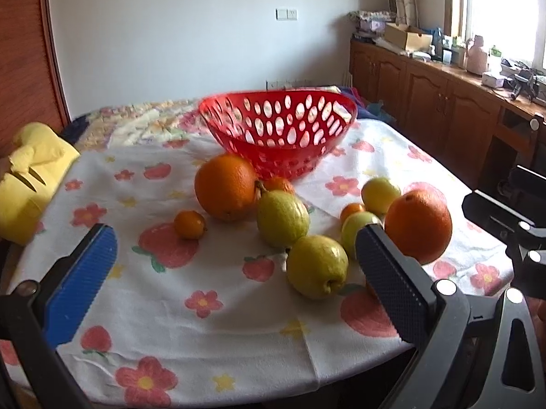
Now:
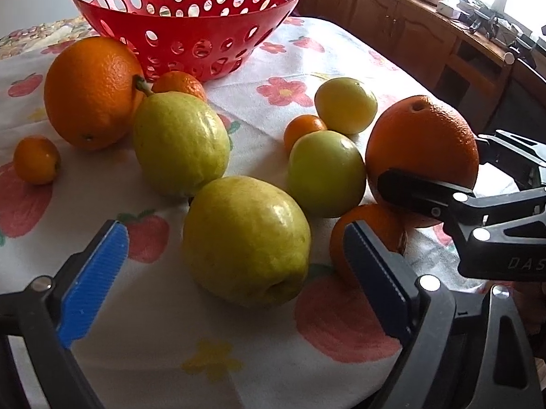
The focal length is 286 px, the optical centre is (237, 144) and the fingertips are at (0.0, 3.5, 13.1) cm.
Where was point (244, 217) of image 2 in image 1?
[317, 250]
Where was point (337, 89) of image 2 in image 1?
[374, 185]
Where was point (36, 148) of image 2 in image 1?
[191, 217]
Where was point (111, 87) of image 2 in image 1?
[243, 186]
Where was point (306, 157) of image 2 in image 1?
[351, 227]
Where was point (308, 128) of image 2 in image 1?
[354, 210]
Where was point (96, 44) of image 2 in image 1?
[232, 160]
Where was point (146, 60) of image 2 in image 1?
[255, 167]
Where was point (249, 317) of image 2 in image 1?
[316, 308]
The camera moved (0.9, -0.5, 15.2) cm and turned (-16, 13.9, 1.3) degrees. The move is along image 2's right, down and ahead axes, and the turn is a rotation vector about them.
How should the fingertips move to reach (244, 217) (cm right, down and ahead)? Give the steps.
Match in image 1: (317, 250)
Lens distortion: too large to triangulate
Depth ≈ 10.6 cm
Right of the camera = (x − centre x) × depth ÷ focal length = (244 − 237) × 10.6 ÷ 286 = 0.3 cm
Down from the camera = (y − centre y) × depth ÷ focal length = (217 − 144) × 10.6 ÷ 286 = 2.7 cm
Offset = (right, down, depth) − fingertips = (0.3, 2.7, 10.6) − (0.0, 3.5, 13.1) = (0.3, -0.8, -2.5) cm
Between the fingers? maybe
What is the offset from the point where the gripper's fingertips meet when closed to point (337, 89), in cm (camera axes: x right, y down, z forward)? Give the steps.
Match in image 1: (374, 185)
Lens distortion: too large to triangulate
Depth ≈ 21.4 cm
Right of the camera ≈ 7.9 cm
Down from the camera ≈ -4.4 cm
Offset = (right, down, depth) − fingertips = (7.9, -4.4, 21.4) − (0.0, 3.5, 13.1) = (7.9, -7.9, 8.3) cm
Between the fingers? no
